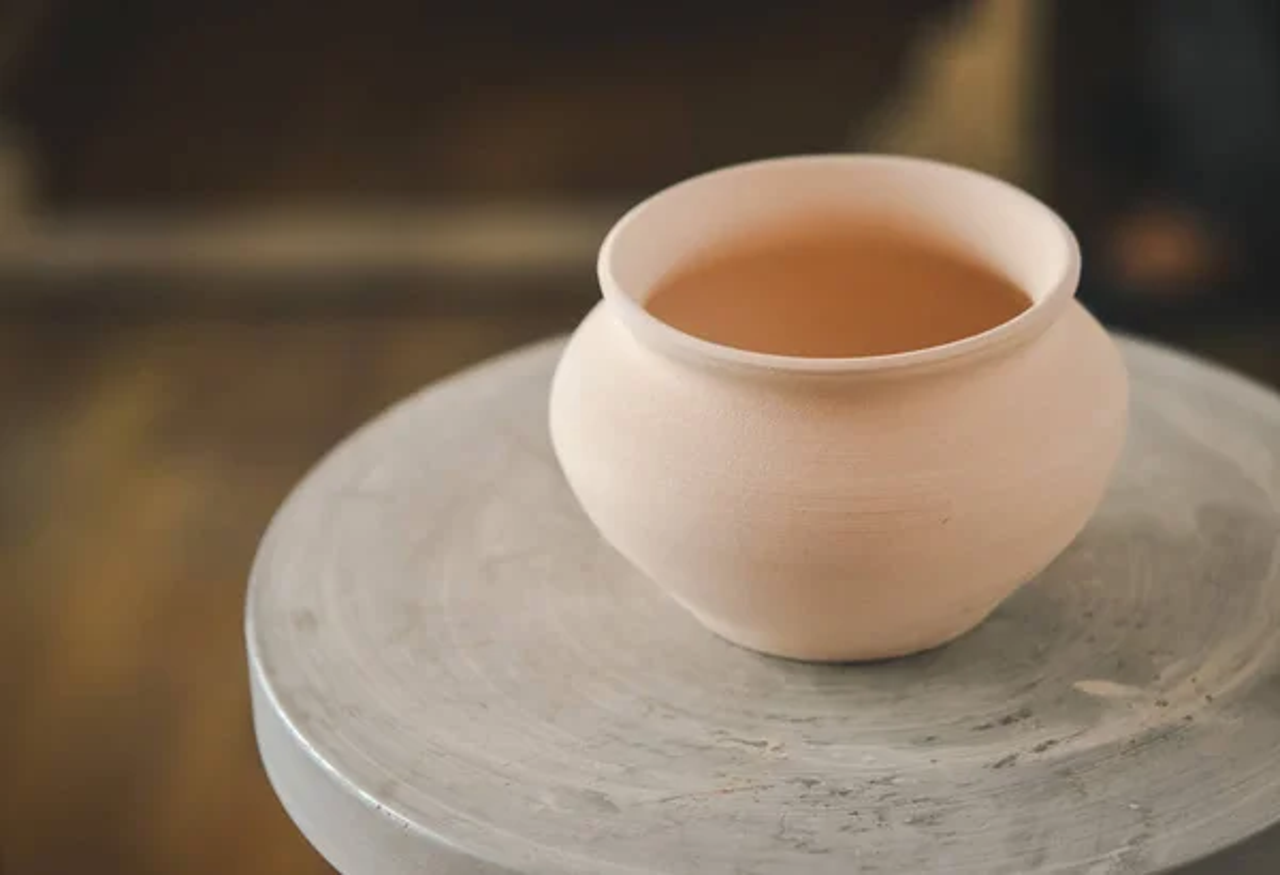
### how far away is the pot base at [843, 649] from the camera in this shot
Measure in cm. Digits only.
53.7

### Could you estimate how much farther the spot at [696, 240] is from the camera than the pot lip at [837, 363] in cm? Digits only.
8.7

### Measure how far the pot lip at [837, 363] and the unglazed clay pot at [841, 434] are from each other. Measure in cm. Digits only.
1.6

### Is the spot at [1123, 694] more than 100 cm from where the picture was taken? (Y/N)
N

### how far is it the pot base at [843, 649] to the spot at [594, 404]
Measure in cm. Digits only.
7.9

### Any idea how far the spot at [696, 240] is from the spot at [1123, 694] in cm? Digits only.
14.9

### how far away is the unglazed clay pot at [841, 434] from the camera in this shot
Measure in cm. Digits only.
50.0

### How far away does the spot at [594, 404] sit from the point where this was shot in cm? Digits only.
53.4

